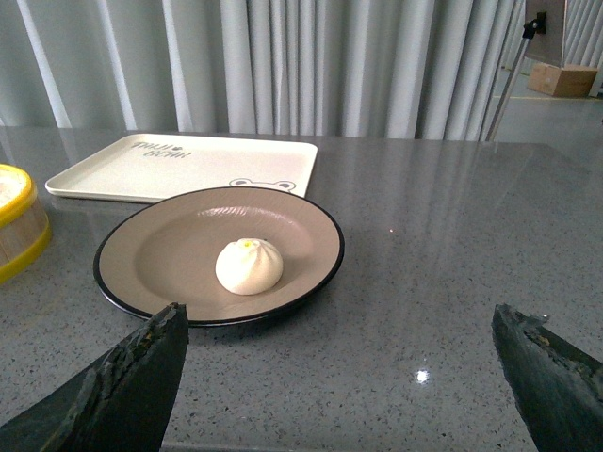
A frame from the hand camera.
To reach the brown plate @ (155, 261), the hand has to go left.
Measured at the fingertips, my distance to the yellow-rimmed wooden steamer basket @ (25, 234) is 408 millimetres.
Only counting the approach direction, the brown plate @ (155, 261) is forward of the fingertip plane by 220 millimetres.
